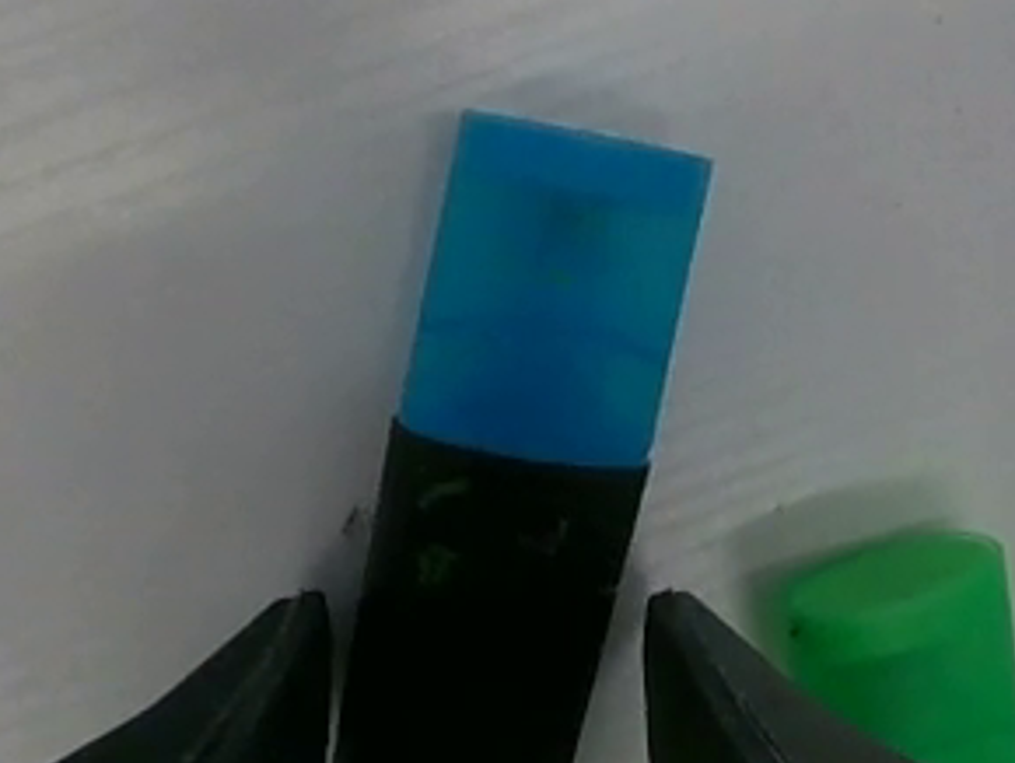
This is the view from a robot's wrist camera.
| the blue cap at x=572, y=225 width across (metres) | 0.025 |
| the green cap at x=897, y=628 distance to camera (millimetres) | 149 |
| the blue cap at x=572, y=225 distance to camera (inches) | 5.2 |
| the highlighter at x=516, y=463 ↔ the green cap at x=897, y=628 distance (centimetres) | 4.7 |
